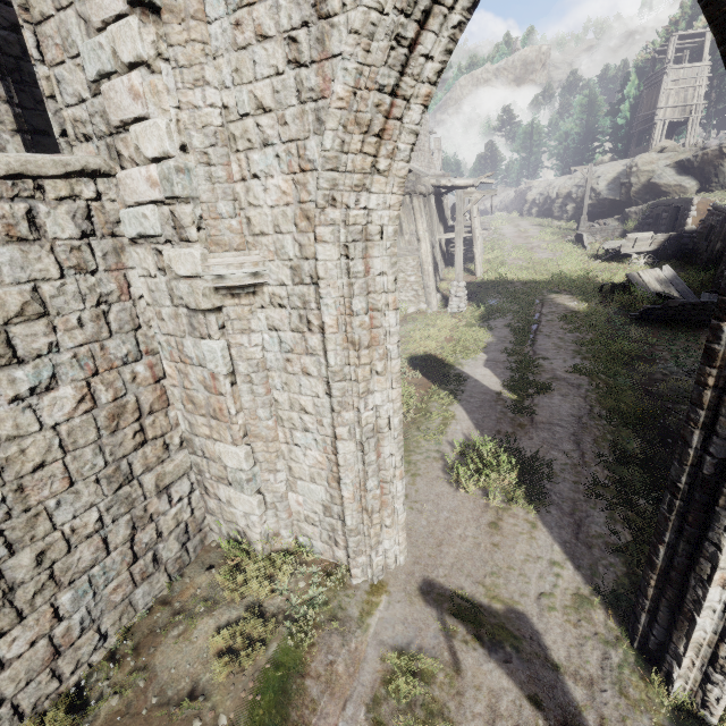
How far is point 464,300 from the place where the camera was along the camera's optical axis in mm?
15641

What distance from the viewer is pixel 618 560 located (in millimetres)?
5363

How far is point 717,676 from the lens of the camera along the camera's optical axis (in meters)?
3.62

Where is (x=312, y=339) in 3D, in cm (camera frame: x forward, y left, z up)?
(461, 64, 30)

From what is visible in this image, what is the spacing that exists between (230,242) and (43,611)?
16.7 feet

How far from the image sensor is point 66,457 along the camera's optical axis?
4496mm

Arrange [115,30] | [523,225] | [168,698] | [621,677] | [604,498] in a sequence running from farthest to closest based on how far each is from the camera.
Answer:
[523,225] > [604,498] > [168,698] > [621,677] > [115,30]

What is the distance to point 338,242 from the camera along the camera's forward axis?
12.7 feet

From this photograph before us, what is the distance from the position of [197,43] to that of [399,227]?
492 inches

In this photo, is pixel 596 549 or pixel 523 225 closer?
pixel 596 549

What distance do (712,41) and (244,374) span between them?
54.7m

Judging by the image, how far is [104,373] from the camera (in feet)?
15.7

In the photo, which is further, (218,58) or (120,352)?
(120,352)

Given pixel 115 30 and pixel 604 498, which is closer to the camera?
pixel 115 30

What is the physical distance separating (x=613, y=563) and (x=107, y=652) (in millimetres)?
7435

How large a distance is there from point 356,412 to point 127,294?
3.51 m

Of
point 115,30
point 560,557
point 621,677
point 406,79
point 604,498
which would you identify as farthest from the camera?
point 604,498

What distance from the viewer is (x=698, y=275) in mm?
14781

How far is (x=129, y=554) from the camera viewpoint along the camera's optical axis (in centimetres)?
535

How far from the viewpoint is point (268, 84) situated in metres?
3.72

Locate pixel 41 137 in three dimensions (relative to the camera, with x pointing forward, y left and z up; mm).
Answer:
(7270, 6440, 4509)

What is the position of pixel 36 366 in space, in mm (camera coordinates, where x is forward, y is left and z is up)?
(4141, 3720, -45)

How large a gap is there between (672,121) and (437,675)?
44.6 m
